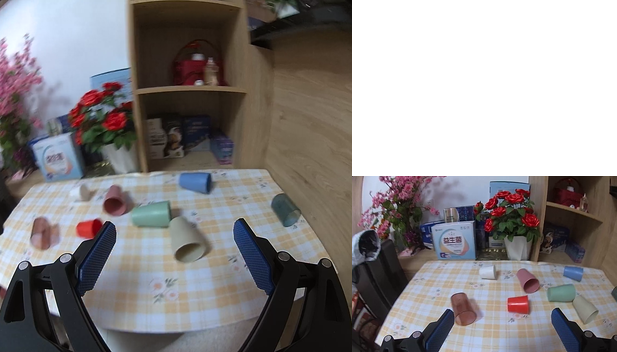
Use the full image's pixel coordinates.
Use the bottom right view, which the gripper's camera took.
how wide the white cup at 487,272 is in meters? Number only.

0.076

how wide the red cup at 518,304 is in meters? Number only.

0.073

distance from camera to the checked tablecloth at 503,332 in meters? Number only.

0.334

